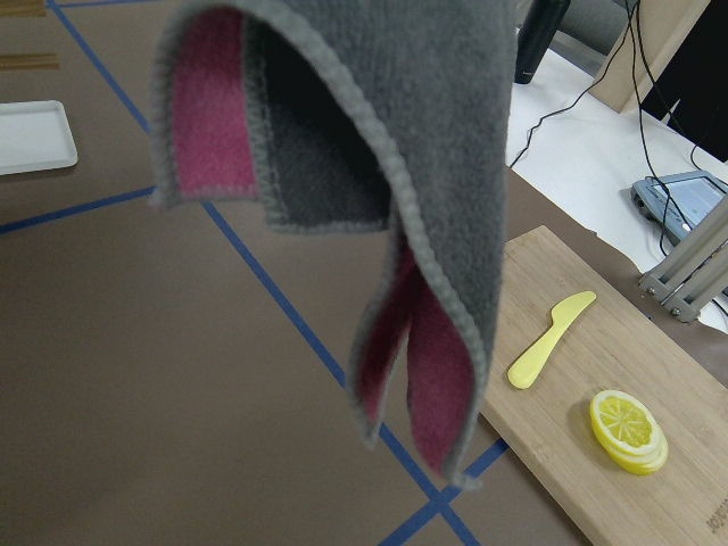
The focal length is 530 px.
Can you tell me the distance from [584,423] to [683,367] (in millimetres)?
153

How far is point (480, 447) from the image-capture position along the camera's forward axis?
0.431m

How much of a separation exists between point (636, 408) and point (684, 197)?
2.107 ft

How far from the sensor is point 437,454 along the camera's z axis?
15.8 cm

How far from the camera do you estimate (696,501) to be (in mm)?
428

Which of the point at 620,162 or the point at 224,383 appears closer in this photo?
the point at 224,383

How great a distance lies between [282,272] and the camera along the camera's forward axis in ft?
1.652

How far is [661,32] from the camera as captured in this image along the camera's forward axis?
1080mm

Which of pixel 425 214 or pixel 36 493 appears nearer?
pixel 425 214

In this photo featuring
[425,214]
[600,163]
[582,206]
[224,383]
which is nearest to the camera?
[425,214]

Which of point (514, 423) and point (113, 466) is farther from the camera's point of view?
point (514, 423)

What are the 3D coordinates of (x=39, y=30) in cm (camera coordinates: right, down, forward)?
(-42.3, -31.3, 67.9)

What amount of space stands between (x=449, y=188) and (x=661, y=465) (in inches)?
17.21

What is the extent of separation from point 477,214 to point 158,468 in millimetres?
328

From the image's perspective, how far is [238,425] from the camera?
39.4 cm

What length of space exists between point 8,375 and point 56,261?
11.2cm

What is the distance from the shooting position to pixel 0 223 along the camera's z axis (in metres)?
0.463

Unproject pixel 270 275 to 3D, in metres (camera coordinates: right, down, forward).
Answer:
(-0.090, 0.004, 0.497)

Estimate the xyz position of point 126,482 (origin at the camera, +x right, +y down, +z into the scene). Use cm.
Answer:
(-15.9, 14.1, 35.0)

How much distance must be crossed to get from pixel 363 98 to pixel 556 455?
40.0 cm

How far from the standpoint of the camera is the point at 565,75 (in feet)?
4.153

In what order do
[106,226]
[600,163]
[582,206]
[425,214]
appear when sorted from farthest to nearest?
1. [600,163]
2. [582,206]
3. [106,226]
4. [425,214]

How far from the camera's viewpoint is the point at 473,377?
0.438 ft
